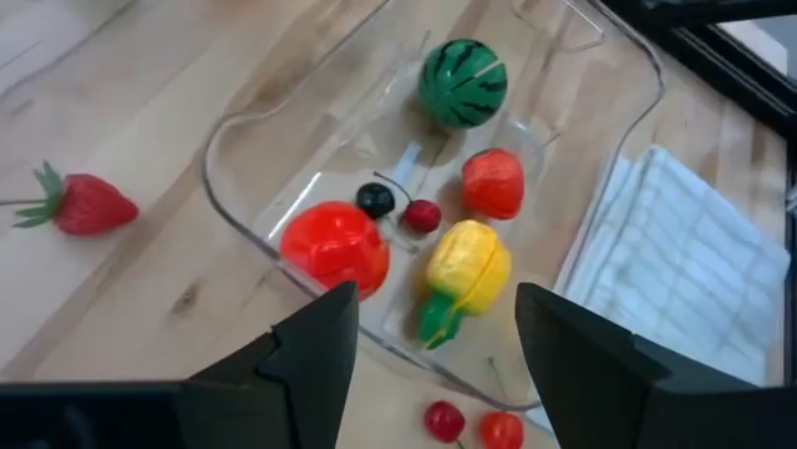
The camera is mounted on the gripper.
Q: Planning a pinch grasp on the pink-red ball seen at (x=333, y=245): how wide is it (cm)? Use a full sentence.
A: To fit around the pink-red ball seen at (x=333, y=245), the fingers should spread 5.6 centimetres.
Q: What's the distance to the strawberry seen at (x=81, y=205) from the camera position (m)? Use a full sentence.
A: The depth of the strawberry seen at (x=81, y=205) is 0.197 metres.
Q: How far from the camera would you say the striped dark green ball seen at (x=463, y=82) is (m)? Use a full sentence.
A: Looking through the camera, the striped dark green ball seen at (x=463, y=82) is about 0.275 metres away.
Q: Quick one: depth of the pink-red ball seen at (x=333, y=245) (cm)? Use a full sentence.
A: The camera is separated from the pink-red ball seen at (x=333, y=245) by 19.7 centimetres.
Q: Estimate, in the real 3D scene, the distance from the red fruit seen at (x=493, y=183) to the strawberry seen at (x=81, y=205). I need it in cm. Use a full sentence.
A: The 3D distance between the red fruit seen at (x=493, y=183) and the strawberry seen at (x=81, y=205) comes to 23.0 centimetres.
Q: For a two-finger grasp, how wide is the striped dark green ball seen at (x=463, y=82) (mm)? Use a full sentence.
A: Width-wise, the striped dark green ball seen at (x=463, y=82) comes in at 62 millimetres.
